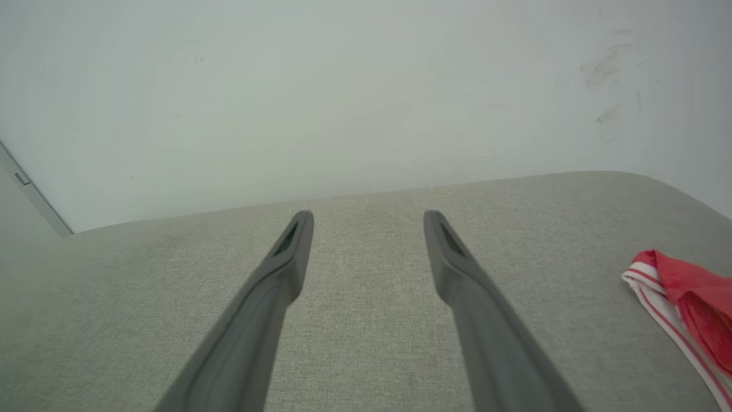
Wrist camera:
- closer to camera: the point at (x=384, y=209) or the point at (x=112, y=140)?
(1) the point at (x=112, y=140)
(2) the point at (x=384, y=209)
- 2
- Depth-wise, the point at (x=538, y=20) or the point at (x=452, y=265): which comes first?
(1) the point at (x=538, y=20)
(2) the point at (x=452, y=265)
- 2
- How far is the point at (x=273, y=34) from where the picture was taken?
(1) 2.108 metres
(2) 1.026 metres
(3) 0.499 metres
(4) 4.330 metres
- 3
- From the viewpoint of this shot, is the point at (x=224, y=55) under 0.97 metres away?
(1) No
(2) Yes
- 2
